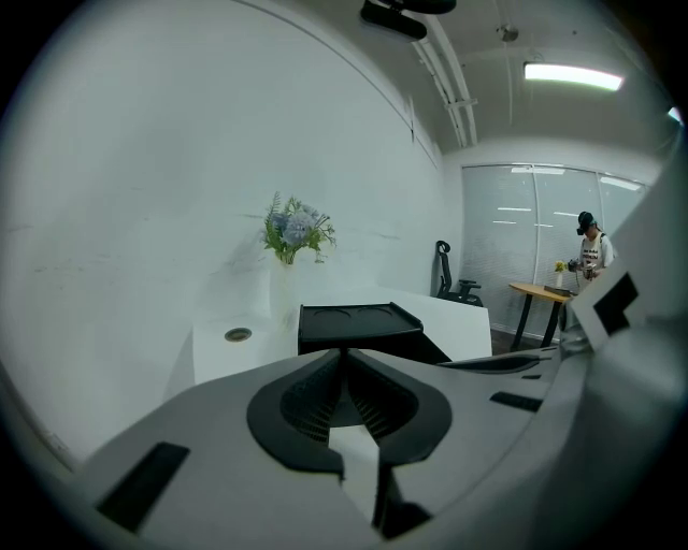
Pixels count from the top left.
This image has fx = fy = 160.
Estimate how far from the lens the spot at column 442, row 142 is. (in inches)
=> 75.0 inches.
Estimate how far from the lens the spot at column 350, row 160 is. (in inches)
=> 25.7 inches.
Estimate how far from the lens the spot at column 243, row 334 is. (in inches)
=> 13.2 inches.
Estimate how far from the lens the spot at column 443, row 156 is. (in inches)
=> 76.4 inches.
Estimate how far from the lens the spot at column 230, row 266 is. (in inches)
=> 15.2 inches.
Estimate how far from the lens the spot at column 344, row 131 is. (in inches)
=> 23.5 inches.
